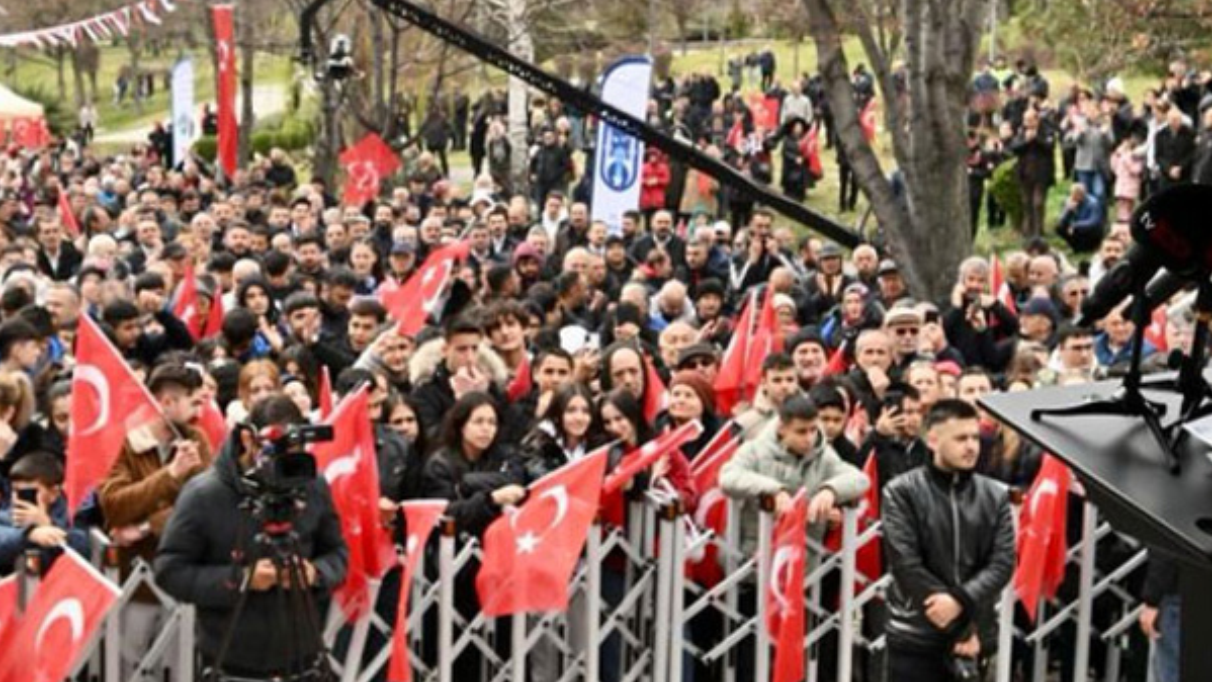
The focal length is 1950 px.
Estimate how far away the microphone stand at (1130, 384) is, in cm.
306.2
